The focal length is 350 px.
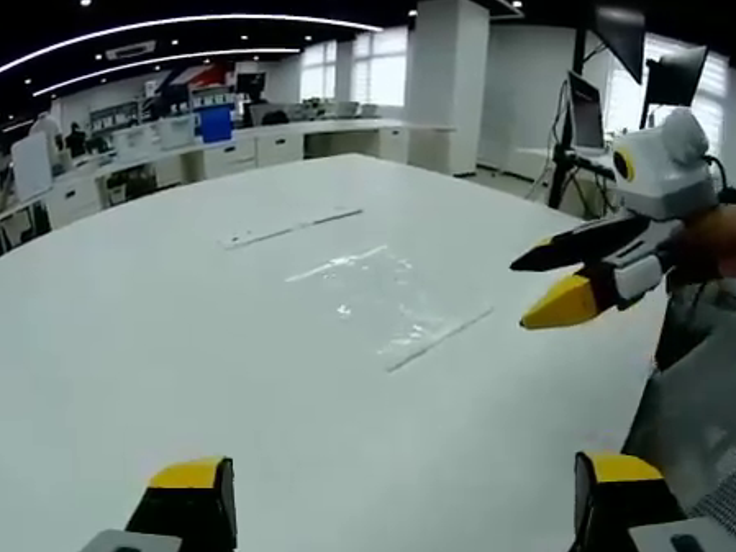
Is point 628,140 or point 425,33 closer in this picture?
point 628,140

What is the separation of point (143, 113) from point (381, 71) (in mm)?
4261

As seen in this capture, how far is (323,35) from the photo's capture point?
5.52 metres

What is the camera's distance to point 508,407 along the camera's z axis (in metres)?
0.26

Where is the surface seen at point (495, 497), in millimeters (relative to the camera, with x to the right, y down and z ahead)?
(85, 151, 190)

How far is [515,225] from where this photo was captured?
2.201ft

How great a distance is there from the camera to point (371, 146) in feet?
9.89

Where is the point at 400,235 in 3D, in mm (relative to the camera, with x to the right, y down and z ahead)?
(56, -70, 591)

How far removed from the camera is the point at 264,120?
331.0cm

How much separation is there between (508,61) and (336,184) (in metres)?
4.50

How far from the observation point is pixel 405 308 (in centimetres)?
39.6

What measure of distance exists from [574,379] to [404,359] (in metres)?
0.17

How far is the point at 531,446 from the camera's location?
225 mm

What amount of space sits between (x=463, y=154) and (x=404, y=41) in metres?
2.25

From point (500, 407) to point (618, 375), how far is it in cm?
15.2

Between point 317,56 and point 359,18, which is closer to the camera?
point 359,18

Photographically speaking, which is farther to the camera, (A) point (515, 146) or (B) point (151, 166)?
(A) point (515, 146)

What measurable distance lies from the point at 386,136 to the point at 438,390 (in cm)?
305.2

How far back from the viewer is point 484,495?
0.633 feet

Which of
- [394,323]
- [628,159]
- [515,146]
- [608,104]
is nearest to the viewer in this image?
[628,159]

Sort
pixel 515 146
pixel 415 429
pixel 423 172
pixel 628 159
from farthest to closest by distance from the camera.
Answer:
pixel 515 146, pixel 423 172, pixel 415 429, pixel 628 159

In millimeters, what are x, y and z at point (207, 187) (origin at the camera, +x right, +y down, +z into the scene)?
(-475, -264, 924)

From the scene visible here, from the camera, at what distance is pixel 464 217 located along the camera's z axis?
0.69 m
